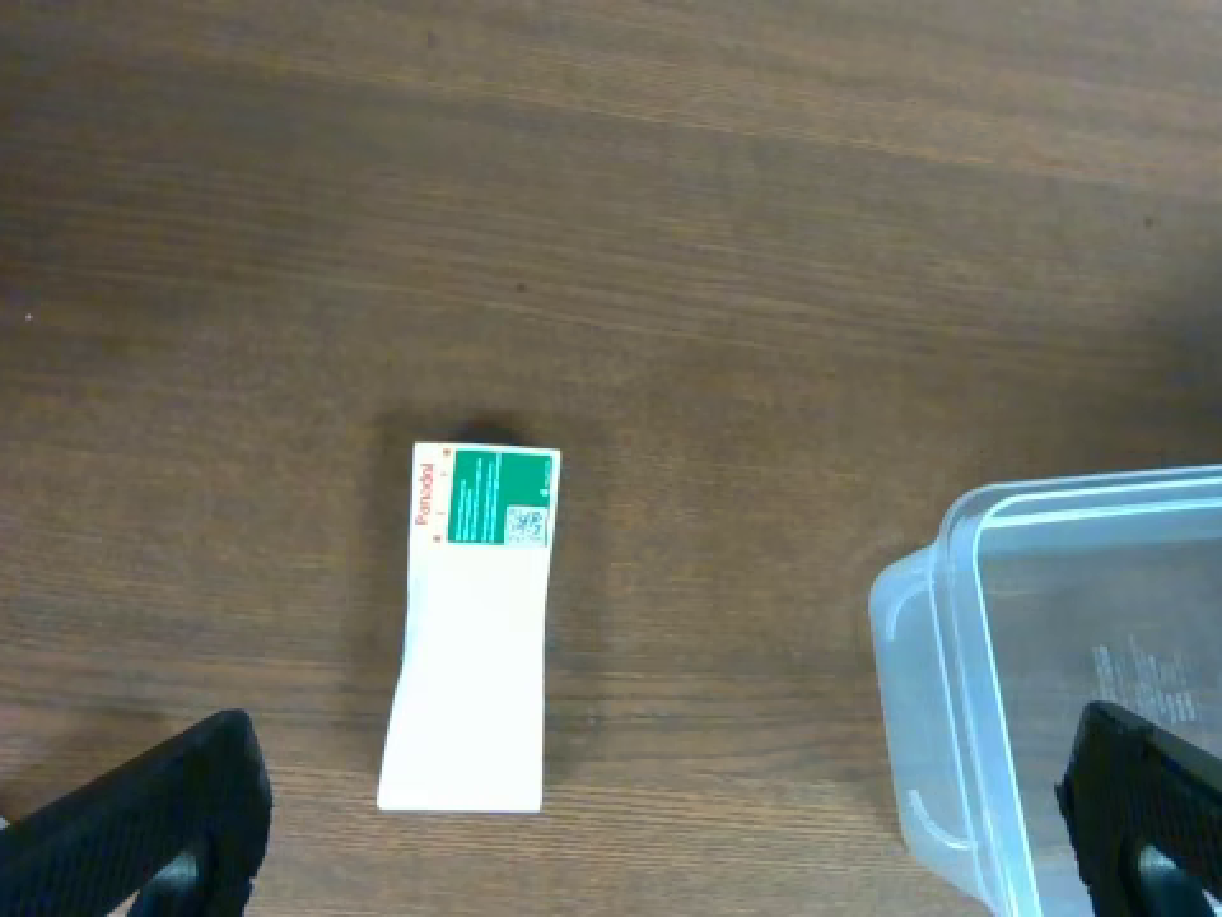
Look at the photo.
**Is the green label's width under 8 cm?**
Yes

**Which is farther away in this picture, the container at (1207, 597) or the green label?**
container

